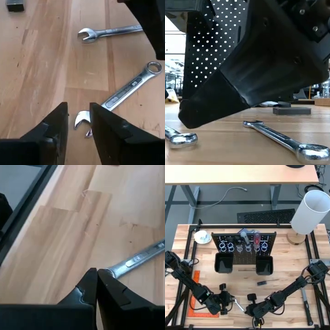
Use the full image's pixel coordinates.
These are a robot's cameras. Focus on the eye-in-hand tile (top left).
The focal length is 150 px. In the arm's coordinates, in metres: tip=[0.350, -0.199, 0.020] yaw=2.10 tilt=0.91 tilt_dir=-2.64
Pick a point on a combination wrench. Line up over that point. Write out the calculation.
Combination wrench: at (118, 95)
Spot straight below the gripper: (75, 121)
Gap right in the picture ≈ 0.042 m
Gap up in the picture ≈ 0.025 m
Picture right, in the arm's axes = (cos(yaw), sin(yaw)) = (cos(2.10), sin(2.10)) = (-0.505, 0.863)
Picture up, in the arm's axes = (-sin(yaw), cos(yaw)) = (-0.863, -0.505)
Move = gap right × picture right + gap up × picture up = 0.042 × (-0.505, 0.863) + 0.025 × (-0.863, -0.505) = (-0.043, 0.024) m
Goal = tip + move = (0.350, -0.199) + (-0.043, 0.024) = (0.307, -0.175) m
Length of the move = √((-0.043)² + 0.024²) = 0.049 m
Lined up already (within 0.02 m)? 0.049 ≥ 0.02, so no
